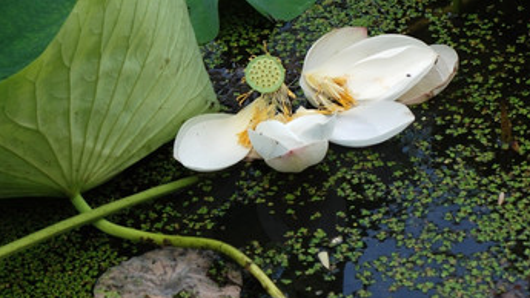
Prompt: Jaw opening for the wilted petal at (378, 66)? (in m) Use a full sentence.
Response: Edge to edge, the wilted petal at (378, 66) spans 0.05 m.

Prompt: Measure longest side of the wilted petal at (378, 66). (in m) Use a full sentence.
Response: Lengthwise, the wilted petal at (378, 66) comes in at around 0.12 m.

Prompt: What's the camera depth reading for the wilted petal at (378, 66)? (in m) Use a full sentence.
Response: Along the camera's viewing axis, the wilted petal at (378, 66) is 1.45 m out.

